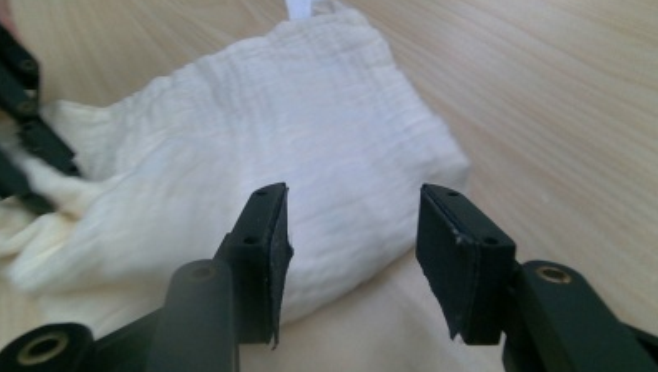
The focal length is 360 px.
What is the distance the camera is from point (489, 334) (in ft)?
0.247

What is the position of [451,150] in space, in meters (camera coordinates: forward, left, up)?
(0.174, -0.058, 0.017)

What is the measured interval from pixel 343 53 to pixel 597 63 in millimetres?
142

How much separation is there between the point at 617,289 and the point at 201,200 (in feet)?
0.552

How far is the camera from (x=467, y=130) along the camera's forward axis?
184 mm

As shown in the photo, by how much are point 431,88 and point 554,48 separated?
76 mm

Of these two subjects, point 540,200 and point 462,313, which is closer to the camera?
point 462,313

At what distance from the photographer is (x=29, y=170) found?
17.0 cm

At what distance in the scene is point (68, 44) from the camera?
11.41 inches

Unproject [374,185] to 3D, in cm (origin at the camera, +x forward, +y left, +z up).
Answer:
(16.6, -2.1, 0.0)

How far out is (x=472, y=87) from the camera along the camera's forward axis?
0.201 metres

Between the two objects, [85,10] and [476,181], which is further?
[85,10]

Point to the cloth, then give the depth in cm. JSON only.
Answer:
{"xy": [303, 133], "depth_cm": 19.5}

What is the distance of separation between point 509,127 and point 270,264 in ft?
0.516

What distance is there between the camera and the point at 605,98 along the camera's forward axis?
0.185m

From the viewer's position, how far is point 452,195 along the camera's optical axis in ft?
0.311

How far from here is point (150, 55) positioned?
0.262 m

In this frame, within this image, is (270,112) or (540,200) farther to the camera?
(270,112)
